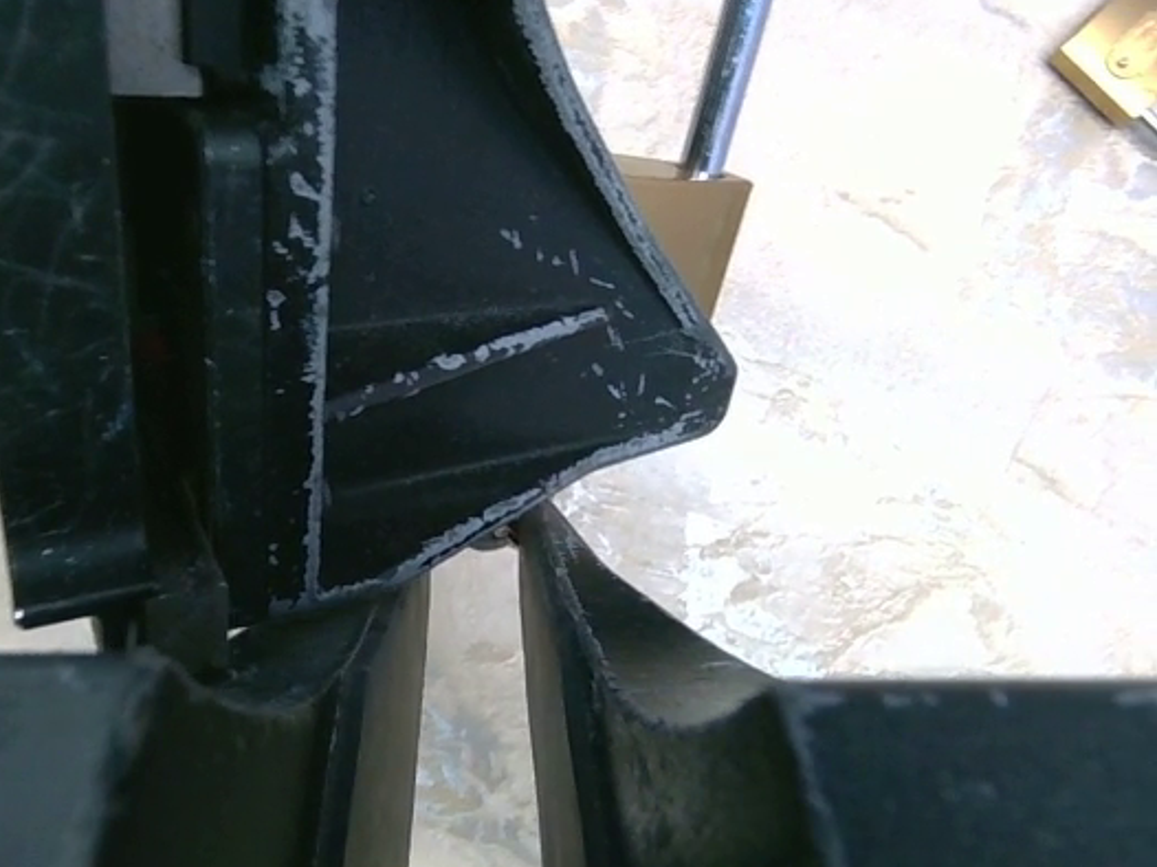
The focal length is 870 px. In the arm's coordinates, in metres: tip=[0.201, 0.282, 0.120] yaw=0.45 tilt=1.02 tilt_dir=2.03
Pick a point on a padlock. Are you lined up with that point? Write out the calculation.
Padlock: pixel (1114, 56)
Going straight down, the gripper lands at: (471, 515)
Error right in the picture ≈ 0.194 m
Error up in the picture ≈ 0.142 m
Picture right, in the arm's axes = (cos(yaw), sin(yaw)) = (cos(0.45), sin(0.45)) = (0.900, 0.435)
Picture up, in the arm's axes = (-sin(yaw), cos(yaw)) = (-0.435, 0.900)
Move = error right × picture right + error up × picture up = 0.194 × (0.900, 0.435) + 0.142 × (-0.435, 0.900) = (0.113, 0.212) m
Target = tip + move = (0.201, 0.282) + (0.113, 0.212) = (0.314, 0.494) m
Distance to move = √(0.113² + 0.212²) = 0.240 m
Lined up (within 0.02 m)? 0.240 ≥ 0.02, so no
